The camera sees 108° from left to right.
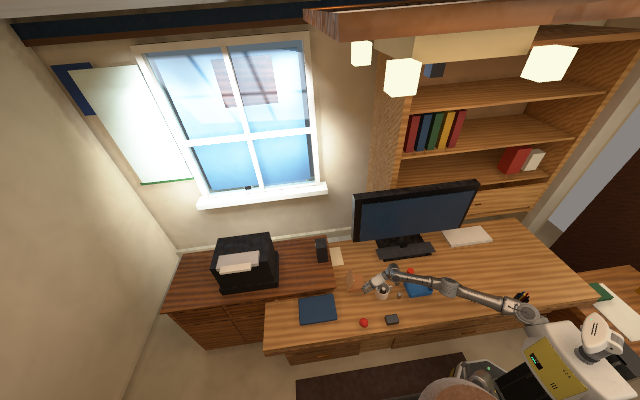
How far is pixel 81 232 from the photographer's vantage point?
6.169ft

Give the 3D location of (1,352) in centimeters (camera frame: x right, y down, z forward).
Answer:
(-180.7, 86.5, 132.9)

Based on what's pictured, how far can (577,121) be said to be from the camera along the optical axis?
191.7 cm

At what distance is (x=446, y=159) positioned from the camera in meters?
2.502

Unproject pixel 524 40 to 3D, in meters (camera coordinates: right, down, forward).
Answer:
(0.590, -0.460, 0.676)

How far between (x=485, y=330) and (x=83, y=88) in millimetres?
3937

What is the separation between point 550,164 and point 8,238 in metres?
4.132

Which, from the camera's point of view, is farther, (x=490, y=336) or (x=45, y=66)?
(x=490, y=336)

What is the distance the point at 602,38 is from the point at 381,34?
209.2cm

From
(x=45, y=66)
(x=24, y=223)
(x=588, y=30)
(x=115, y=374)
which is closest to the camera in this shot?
(x=24, y=223)

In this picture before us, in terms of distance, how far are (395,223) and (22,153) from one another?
103.94 inches

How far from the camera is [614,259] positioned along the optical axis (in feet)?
7.634

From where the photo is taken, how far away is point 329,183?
278.0 centimetres

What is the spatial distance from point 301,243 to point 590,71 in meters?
2.666

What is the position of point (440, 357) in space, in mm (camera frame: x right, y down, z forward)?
(1102, 1441, 2142)

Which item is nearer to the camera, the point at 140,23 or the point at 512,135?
the point at 140,23

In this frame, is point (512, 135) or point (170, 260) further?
point (170, 260)

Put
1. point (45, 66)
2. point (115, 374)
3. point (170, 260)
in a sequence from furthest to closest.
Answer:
point (170, 260) > point (115, 374) > point (45, 66)

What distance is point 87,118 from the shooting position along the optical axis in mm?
2018

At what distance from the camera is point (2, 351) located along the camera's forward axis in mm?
1333

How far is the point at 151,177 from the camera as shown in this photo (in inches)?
93.45

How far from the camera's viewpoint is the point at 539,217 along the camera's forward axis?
111.05 inches

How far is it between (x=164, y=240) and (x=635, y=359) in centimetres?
384.3
